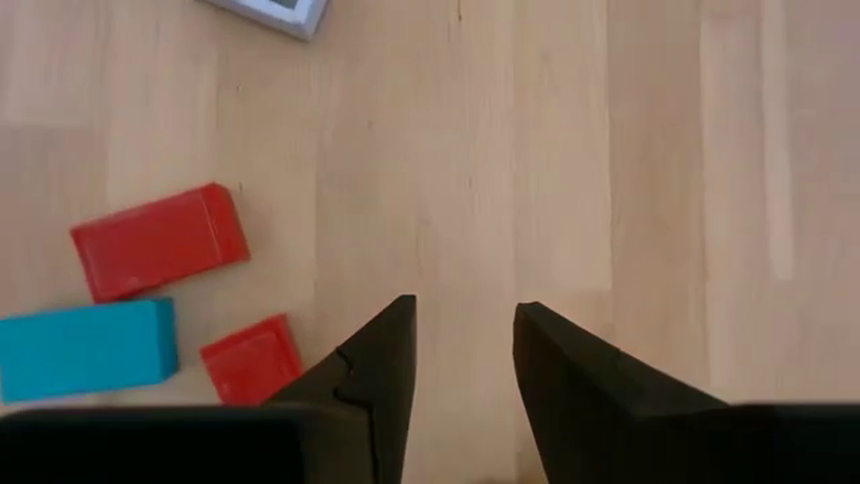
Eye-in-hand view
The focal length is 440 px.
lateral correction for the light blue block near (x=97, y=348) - Left
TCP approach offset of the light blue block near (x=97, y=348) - 5 cm
